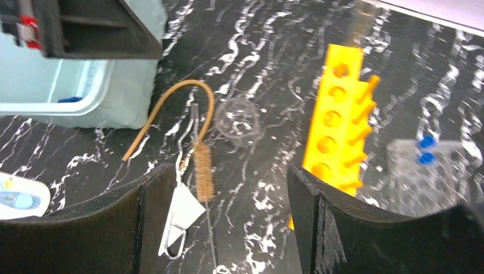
**Question:** In terms of the image's left and right, which way does the white card near (187, 208) go to reach the blue cap near (427, 157)?
**Answer:** Right

**Question:** Which sideways move, left or right, lines the gripper up with the teal bin near (113, 83)?
**Answer:** Left

**Question:** Looking at the picture, is the white card near (187, 208) down or up from the teal bin near (113, 83)? Just say which.
**Answer:** Down

**Question:** In this photo, would you say the white card near (187, 208) is down or up from the blue cap near (427, 157)?
**Answer:** Down

